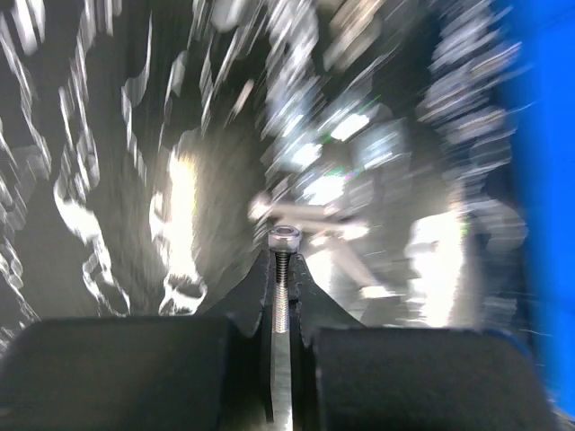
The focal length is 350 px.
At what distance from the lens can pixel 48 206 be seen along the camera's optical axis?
0.692 ft

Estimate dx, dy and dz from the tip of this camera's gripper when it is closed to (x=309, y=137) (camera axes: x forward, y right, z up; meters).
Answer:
(0.062, 0.014, 0.068)

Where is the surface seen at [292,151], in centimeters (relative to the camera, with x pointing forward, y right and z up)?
(21.2, 0.2, 4.1)

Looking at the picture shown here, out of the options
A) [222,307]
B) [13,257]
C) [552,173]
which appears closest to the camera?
[222,307]

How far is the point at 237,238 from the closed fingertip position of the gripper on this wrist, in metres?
0.077

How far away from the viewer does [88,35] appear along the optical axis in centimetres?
19.6

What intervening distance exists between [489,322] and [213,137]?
0.221 meters

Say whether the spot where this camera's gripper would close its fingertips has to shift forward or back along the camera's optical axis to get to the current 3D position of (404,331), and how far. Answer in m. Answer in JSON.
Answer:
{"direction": "back", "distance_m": 0.115}

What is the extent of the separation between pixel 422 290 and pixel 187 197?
0.164 meters

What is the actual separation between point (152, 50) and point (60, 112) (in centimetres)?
6.5

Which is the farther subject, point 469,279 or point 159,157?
point 469,279

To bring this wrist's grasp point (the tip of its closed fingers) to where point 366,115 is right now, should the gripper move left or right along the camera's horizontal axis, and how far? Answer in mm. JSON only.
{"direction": "right", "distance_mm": 49}

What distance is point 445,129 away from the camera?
21.5 cm

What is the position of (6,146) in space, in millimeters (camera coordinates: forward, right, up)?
(204, -166, 42)

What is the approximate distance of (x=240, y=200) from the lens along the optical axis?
0.216m

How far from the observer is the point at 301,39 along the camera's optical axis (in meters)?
0.202

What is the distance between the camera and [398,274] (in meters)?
0.229

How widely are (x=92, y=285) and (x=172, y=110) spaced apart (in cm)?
12.1

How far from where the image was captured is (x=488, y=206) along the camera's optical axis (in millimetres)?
224

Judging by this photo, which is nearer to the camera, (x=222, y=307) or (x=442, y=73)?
(x=222, y=307)

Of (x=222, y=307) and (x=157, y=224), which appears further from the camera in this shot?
(x=157, y=224)

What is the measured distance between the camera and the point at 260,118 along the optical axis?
0.683 feet

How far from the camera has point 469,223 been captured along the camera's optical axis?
22.6 centimetres

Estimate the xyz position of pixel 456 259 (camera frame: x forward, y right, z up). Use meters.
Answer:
(0.230, 0.111, -0.027)

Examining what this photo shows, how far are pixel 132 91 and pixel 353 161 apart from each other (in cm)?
13.7

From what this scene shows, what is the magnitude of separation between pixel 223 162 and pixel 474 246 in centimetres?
17.1

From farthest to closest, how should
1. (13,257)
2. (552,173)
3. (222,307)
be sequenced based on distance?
(13,257) > (552,173) > (222,307)
